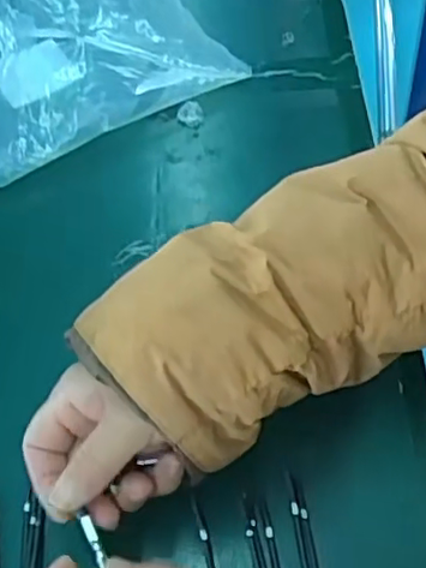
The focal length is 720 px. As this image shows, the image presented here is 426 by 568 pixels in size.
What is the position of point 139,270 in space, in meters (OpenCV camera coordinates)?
(-0.036, -0.006, 0.352)

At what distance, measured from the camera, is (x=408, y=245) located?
346 millimetres

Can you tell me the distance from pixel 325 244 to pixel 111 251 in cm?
21.2

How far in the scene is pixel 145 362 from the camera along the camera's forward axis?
31.3 cm

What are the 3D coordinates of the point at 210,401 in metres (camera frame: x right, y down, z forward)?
(-0.001, 0.052, 0.322)

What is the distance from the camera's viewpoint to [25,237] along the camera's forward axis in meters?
0.515

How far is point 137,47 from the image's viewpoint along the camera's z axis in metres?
0.612

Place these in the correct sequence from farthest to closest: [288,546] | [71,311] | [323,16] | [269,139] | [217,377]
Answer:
[323,16], [269,139], [71,311], [288,546], [217,377]

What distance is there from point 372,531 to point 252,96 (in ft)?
1.139

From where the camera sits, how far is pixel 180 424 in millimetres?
320

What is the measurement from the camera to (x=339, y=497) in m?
0.399

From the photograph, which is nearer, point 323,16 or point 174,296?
point 174,296

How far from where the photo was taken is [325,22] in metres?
0.638

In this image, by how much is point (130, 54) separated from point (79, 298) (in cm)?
22.3

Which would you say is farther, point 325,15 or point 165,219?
point 325,15

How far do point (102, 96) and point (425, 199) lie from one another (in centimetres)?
30.8

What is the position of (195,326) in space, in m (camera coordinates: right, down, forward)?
(-0.008, 0.018, 0.316)

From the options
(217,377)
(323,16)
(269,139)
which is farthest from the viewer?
(323,16)

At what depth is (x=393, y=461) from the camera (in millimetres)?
408

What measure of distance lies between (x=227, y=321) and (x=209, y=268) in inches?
1.10

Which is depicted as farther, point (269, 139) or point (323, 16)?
point (323, 16)

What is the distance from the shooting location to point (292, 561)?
0.380 metres

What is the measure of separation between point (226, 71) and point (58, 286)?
22.4 cm
